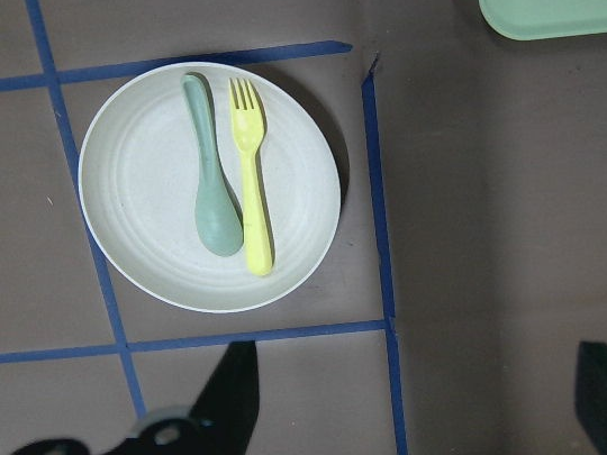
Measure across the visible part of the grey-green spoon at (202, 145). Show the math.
Physical size ≈ 14.9 cm
Edge pixels: (189, 76), (225, 256)
Apparent size = √((225 - 189)² + (256 - 76)²) = 184 px
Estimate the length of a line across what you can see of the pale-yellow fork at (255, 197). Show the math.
Physical size ≈ 16.0 cm
Edge pixels: (244, 78), (263, 275)
Apparent size = √((263 - 244)² + (275 - 78)²) = 198 px
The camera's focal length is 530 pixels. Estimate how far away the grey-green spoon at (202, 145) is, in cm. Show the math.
Depth = focal length · physical size / apparent size = 530 · 14.9 / 184 = 42.9 cm
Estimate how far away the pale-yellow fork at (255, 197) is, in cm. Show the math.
Depth = focal length · physical size / apparent size = 530 · 16.0 / 198 = 42.8 cm
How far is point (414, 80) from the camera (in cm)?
40.3
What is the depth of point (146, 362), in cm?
48.1
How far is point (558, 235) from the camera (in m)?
0.441
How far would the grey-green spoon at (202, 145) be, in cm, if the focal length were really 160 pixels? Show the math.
Depth = focal length · physical size / apparent size = 160 · 14.9 / 184 = 13.0 cm
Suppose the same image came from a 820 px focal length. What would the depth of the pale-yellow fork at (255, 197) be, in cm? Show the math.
Depth = focal length · physical size / apparent size = 820 · 16.0 / 198 = 66.3 cm
